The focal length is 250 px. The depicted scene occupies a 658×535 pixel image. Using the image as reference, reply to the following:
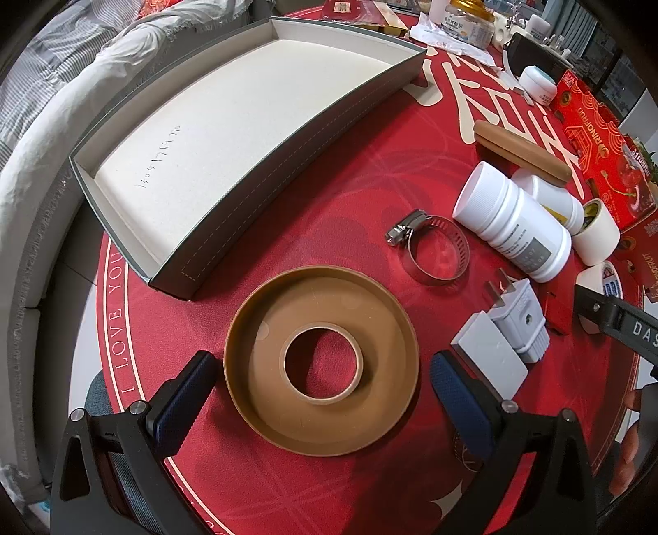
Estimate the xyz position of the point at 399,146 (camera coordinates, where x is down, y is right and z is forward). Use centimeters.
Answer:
(-8.9, 5.0, 14.6)

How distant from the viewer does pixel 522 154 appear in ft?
0.33

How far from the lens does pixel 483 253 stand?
0.408 feet

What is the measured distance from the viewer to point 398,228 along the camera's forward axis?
0.381ft

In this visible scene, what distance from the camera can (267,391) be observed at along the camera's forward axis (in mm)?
103

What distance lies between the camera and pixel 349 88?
163 millimetres

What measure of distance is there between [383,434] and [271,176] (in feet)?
0.42

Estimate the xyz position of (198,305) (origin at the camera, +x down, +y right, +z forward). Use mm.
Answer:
(12, -63, 117)

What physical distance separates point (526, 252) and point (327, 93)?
7.01 inches

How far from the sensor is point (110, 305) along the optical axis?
0.382ft

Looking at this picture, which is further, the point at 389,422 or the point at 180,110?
the point at 180,110

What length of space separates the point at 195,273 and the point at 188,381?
50mm

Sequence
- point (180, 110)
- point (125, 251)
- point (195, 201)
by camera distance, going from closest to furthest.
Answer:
1. point (125, 251)
2. point (195, 201)
3. point (180, 110)

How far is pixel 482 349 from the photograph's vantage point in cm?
10.0

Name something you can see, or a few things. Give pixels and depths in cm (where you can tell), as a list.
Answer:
- white plug (522, 317): 9.7 cm
- brown ring-shaped dish (320, 405)
- metal hose clamp (436, 250): 12.4 cm
- empty grey tray (287, 164): 11.8 cm
- grey block (490, 358): 9.9 cm

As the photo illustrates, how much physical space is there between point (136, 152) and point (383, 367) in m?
0.24

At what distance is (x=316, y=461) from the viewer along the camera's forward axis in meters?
0.10

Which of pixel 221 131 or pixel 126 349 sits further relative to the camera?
pixel 221 131
